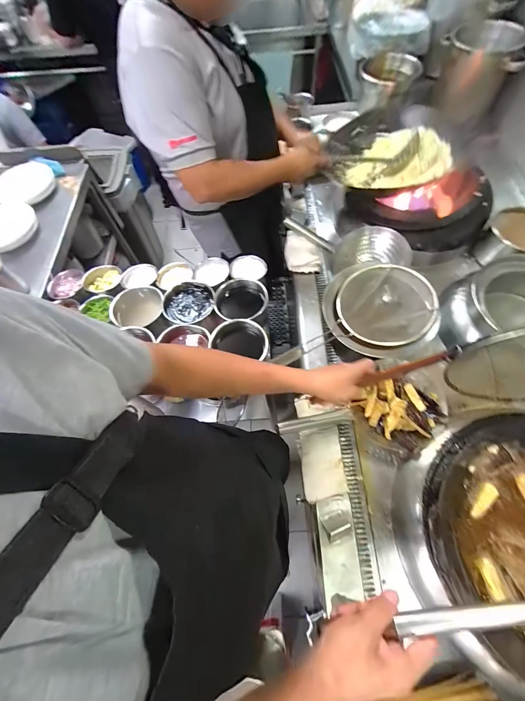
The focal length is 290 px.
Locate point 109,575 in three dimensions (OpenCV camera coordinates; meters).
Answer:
(-0.092, 0.135, 0.171)

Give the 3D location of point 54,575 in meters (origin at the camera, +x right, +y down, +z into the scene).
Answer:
(-0.109, 0.118, 0.149)

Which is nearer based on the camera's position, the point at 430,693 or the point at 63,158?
the point at 430,693

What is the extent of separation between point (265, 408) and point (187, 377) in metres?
0.94

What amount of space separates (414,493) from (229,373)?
22.36 inches

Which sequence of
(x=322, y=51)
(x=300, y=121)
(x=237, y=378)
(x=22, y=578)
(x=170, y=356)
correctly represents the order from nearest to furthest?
1. (x=22, y=578)
2. (x=170, y=356)
3. (x=237, y=378)
4. (x=300, y=121)
5. (x=322, y=51)

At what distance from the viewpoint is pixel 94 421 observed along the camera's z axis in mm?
209

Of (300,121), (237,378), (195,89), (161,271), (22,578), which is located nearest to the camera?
(22,578)

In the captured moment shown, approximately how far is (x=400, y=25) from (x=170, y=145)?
4.122 feet

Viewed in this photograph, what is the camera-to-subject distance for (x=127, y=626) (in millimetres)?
176

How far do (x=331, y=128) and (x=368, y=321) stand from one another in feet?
3.41

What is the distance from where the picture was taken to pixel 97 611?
0.527 ft

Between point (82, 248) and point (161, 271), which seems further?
point (82, 248)

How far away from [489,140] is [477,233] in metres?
0.57

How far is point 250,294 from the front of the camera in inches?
35.67

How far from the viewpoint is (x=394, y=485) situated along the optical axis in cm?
72.3

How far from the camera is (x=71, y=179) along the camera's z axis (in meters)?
1.26

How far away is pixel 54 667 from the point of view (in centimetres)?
14.1

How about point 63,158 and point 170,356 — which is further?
point 63,158

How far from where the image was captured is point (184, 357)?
0.44m

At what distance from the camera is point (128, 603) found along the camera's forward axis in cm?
17.9

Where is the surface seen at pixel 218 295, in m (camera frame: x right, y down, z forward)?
(-0.137, -0.173, 0.891)

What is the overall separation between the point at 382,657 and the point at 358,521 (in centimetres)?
44.8
